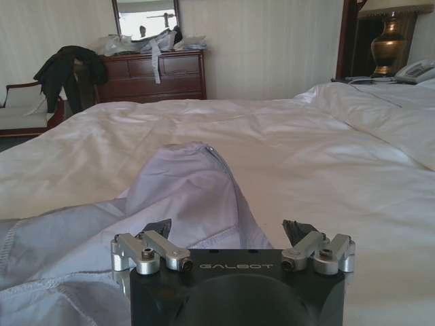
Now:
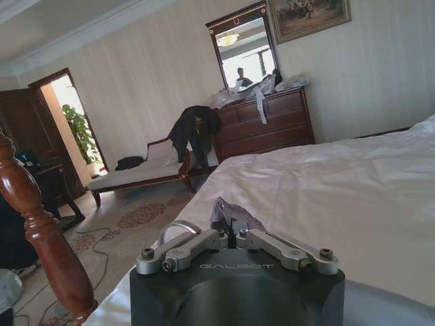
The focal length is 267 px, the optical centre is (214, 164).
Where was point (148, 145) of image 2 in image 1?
[8, 87]
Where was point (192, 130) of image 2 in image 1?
[68, 75]
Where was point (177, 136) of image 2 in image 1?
[47, 79]
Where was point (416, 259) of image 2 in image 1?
[286, 198]
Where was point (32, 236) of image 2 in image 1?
out of view
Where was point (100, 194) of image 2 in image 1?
out of view
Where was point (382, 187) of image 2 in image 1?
[261, 136]
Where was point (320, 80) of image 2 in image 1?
[220, 50]
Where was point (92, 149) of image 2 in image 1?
out of view
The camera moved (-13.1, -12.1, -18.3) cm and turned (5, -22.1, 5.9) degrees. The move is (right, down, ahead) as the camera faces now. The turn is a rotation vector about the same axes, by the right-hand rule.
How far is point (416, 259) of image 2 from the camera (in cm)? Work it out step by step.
In image 1: (286, 198)
Lens distortion: small
Corrected for the turn = (286, 198) rotated by (-5, 22.1, -5.9) degrees = (425, 217)
Disparity in y = 217 − 259 = -42 px
Pixels from centre = 217 − 164 = 53 px
Depth = (focal length × move down − pixels from centre × move ahead) ÷ disparity = (267 × (-12.1) − 53 × (-18.3)) ÷ (-42) = (-3230.7 − (-969.9)) ÷ (-42) = -2260.8 ÷ (-42) = 53.8 cm
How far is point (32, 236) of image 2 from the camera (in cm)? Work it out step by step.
In image 1: out of view, so can't triangulate
Depth by eye ≈ 74.1 cm
